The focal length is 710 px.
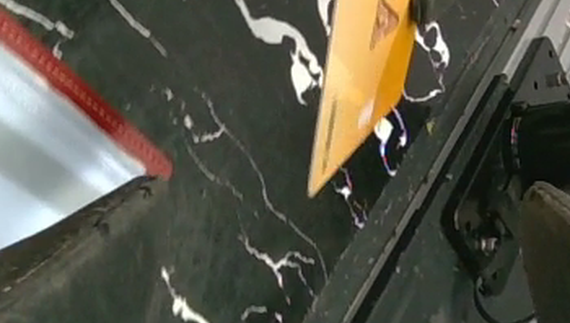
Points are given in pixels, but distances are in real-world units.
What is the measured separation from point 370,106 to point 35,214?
0.107 metres

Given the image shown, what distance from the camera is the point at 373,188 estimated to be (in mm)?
358

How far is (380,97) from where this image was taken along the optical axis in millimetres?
196

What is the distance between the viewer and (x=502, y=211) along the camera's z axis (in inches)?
17.09

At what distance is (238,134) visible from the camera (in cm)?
29.8

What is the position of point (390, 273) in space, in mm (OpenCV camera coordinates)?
(55, 57, 366)

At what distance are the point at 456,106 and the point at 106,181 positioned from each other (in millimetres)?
250

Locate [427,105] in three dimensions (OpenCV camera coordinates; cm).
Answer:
(8.3, -3.2, 39.9)

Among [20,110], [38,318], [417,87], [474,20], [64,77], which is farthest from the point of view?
[474,20]

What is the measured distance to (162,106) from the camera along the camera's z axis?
272 millimetres

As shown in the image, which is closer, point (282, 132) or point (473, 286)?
point (282, 132)

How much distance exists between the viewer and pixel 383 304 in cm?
36.2

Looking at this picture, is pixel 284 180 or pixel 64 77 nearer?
pixel 64 77

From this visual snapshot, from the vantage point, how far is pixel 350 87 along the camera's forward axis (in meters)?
0.171

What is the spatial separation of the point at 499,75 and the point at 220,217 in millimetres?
259

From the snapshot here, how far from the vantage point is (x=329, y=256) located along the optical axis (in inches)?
13.06

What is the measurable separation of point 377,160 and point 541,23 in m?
0.242

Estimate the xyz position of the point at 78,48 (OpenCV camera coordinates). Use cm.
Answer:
(-7.1, -4.0, 24.9)

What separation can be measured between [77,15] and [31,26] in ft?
0.057

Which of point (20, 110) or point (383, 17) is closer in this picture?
point (383, 17)

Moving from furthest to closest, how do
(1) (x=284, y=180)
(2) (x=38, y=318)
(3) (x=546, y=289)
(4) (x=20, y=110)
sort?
(1) (x=284, y=180), (4) (x=20, y=110), (3) (x=546, y=289), (2) (x=38, y=318)

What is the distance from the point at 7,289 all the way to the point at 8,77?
14.7cm

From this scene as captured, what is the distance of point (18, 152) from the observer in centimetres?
21.9
